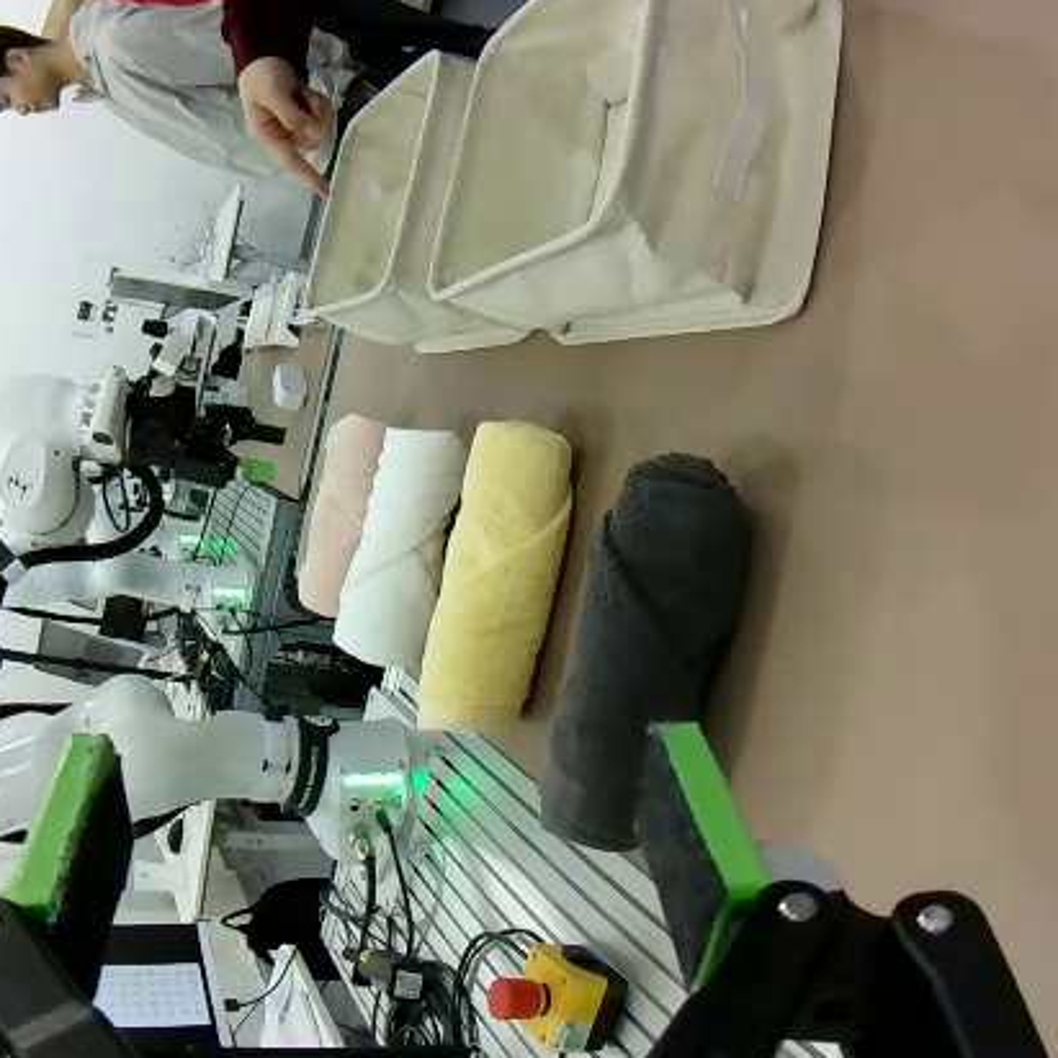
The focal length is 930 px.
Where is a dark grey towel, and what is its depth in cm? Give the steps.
Location: (668, 572)
Endpoints: (608, 847), (692, 457)
Apparent size = sqrt((692 - 608)^2 + (847 - 457)^2) = 399 px
Real size ≈ 21.1 cm
Depth = focal length * real size / apparent size = 930 * 21.1 / 399 = 49.2 cm
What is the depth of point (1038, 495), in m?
0.319
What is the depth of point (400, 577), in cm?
80.4
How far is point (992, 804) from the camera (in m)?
0.309
